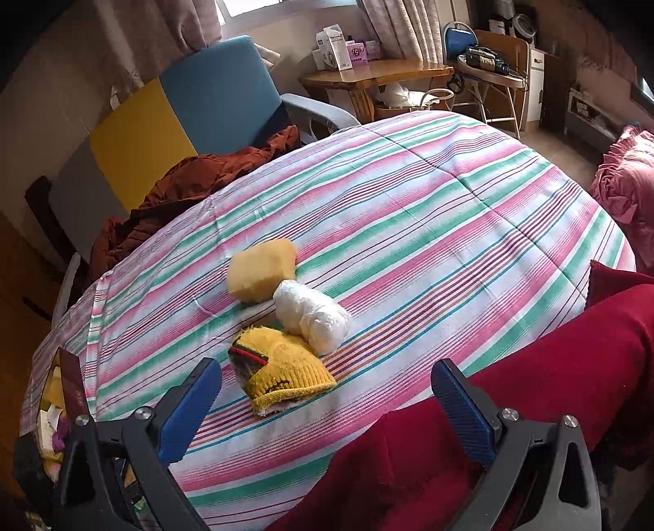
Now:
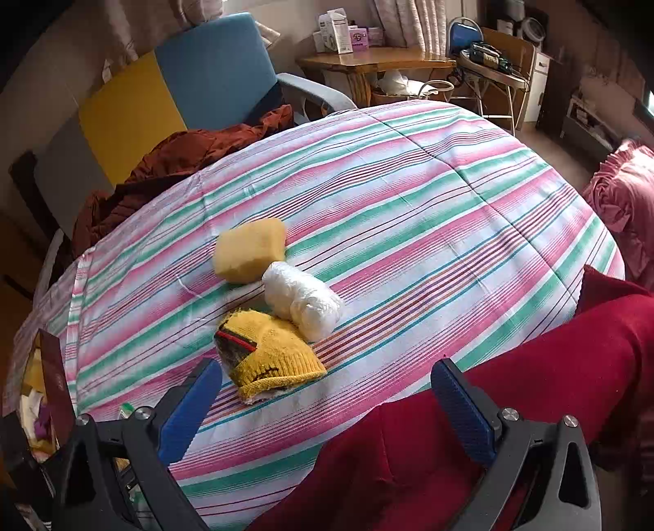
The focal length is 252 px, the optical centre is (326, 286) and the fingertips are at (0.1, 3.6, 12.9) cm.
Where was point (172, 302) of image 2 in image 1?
[189, 322]
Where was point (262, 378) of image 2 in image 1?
[273, 391]
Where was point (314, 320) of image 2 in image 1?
[323, 333]
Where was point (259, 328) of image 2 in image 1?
[270, 343]
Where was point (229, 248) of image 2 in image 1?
[241, 269]
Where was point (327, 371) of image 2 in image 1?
[337, 382]
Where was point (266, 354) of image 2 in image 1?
[277, 367]
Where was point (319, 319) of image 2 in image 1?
[326, 333]
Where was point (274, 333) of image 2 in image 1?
[284, 347]
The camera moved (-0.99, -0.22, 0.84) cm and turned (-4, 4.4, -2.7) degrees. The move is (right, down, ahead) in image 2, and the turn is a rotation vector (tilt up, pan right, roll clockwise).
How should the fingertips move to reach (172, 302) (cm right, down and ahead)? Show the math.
Same point in image 1: (189, 322)
Lens distortion: too large to triangulate
Estimated depth ≈ 25.9 cm
Right of the camera ≈ -18.2 cm
Down from the camera ≈ 2.0 cm
Offset = (right, down, depth) - fingertips = (-18.2, 2.0, 25.9) - (0.1, 3.6, 12.9) = (-18.3, -1.6, 13.0) cm
Between the fingers? no
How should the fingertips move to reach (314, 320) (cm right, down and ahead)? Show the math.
Same point in image 1: (323, 333)
Lens distortion: small
With the camera's turn undone = (323, 333) rotated by (4, -4.4, 2.7) degrees = (302, 315)
Parallax in x = 302 - 314 = -12 px
Pixels from centre = 302 - 326 = -24 px
Depth = (focal length × move right - pixels from centre × move ahead) / parallax = (252 × (-0.99) - (-24) × 0.84) / (-12) = (-249.48 - (-20.16)) / (-12) = -229.32 / (-12) = 19.1 cm
Right of the camera = (x - centre x) × depth / focal length = (314 - 326) × 19.1 / 252 = -0.9 cm
Down from the camera = (y - centre y) × depth / focal length = (320 - 286) × 19.1 / 252 = 2.6 cm
Offset = (right, down, depth) - fingertips = (-0.9, 2.6, 19.1) - (0.1, 3.6, 12.9) = (-1.0, -1.0, 6.2) cm
Between the fingers? no
